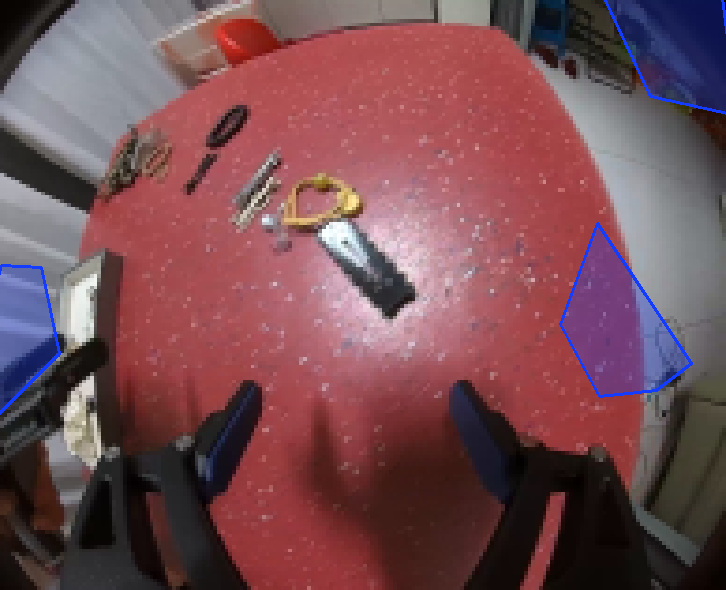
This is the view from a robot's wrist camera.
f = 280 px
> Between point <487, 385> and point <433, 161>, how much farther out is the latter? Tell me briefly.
The difference in camera distance, point <433, 161> minus point <487, 385>, is 31mm.
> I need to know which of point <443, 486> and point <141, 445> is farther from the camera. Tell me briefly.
Ranking point <443, 486> and point <141, 445> by depth, the farther comes out as point <141, 445>.
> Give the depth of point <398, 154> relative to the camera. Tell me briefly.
Point <398, 154> has a depth from the camera of 202mm.
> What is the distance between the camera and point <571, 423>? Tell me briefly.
The z-distance from the camera to point <571, 423> is 145mm.
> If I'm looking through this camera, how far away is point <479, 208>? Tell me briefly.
The estimated depth of point <479, 208> from the camera is 182mm.
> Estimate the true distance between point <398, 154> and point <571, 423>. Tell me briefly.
A string stretched from point <398, 154> to point <571, 423> would measure 249mm.
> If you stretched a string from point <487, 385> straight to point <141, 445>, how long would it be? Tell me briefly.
The distance from point <487, 385> to point <141, 445> is 346mm.
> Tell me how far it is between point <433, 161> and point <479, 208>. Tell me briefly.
The straight-line distance between point <433, 161> and point <479, 208> is 54mm.
